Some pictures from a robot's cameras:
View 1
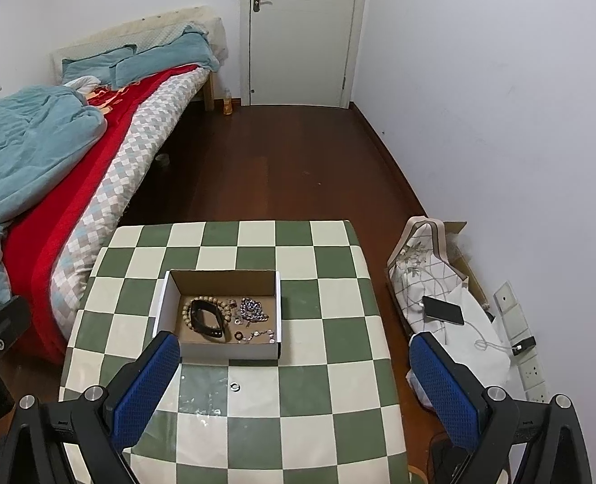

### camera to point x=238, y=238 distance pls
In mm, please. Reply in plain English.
Point x=238, y=238 sits about 567 millimetres away.

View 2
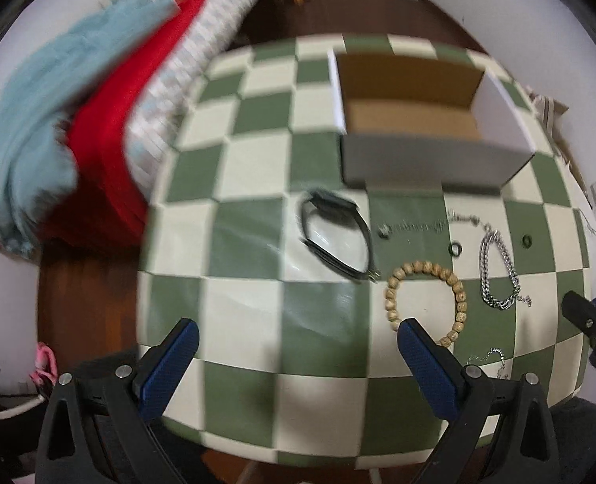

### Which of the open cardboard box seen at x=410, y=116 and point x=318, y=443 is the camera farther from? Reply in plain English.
The open cardboard box seen at x=410, y=116 sits farther back.

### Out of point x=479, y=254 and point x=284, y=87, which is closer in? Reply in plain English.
point x=479, y=254

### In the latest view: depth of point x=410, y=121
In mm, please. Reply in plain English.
Point x=410, y=121 sits about 226 millimetres away.

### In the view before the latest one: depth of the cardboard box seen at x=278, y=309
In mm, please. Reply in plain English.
387 millimetres or so.

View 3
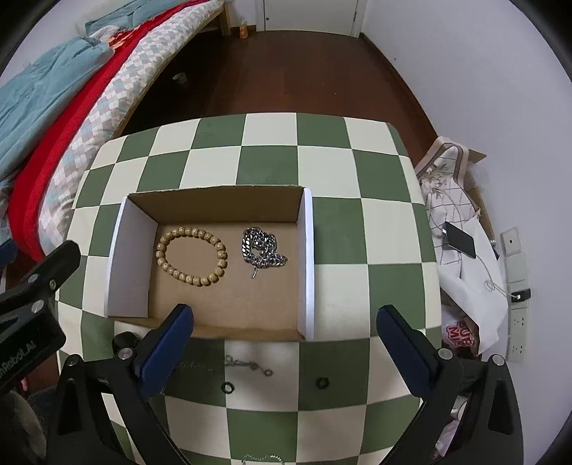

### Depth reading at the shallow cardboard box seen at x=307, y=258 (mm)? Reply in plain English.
Somewhere near 161 millimetres.

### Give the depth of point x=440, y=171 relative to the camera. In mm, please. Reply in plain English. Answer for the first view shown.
The depth is 1099 millimetres.

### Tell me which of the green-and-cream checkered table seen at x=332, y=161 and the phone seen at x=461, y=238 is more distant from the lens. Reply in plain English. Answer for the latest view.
The phone is farther.

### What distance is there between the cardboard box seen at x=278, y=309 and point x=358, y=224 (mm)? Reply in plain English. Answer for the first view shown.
They're about 972 millimetres apart.

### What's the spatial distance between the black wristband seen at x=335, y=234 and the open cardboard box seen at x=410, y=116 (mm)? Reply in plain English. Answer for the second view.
Somewhere around 168 millimetres.

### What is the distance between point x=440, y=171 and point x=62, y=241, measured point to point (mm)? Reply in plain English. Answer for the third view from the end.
Best guess: 1376 millimetres.

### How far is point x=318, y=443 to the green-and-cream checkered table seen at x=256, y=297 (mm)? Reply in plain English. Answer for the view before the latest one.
Approximately 148 millimetres.

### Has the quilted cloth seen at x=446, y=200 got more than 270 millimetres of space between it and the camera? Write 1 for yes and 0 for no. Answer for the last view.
1

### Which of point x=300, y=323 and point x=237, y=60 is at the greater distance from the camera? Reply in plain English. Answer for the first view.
Point x=237, y=60 sits farther back.

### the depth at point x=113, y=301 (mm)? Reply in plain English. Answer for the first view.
Roughly 439 millimetres from the viewpoint.

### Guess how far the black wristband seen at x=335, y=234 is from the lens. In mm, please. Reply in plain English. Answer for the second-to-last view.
Estimated at 210 millimetres.

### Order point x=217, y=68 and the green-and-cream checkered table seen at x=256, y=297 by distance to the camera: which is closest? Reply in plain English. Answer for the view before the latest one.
Pretty sure it's the green-and-cream checkered table seen at x=256, y=297.

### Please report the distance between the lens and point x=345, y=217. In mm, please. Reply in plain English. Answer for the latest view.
Around 250 millimetres.

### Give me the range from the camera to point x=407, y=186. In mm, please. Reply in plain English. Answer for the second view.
209 millimetres from the camera.

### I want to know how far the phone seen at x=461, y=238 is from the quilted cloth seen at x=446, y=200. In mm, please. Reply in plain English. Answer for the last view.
Estimated: 129 millimetres.

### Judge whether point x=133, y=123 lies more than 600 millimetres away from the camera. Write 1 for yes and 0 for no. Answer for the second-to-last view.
0

